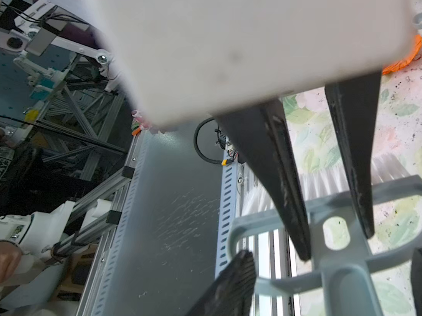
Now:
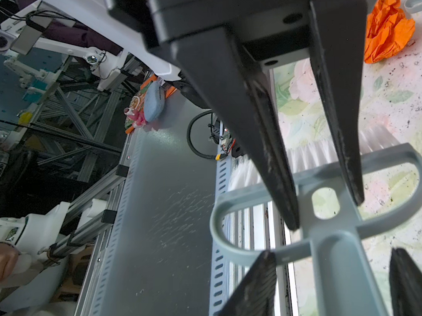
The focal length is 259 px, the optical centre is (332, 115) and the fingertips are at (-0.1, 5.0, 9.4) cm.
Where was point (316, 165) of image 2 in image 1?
[328, 194]
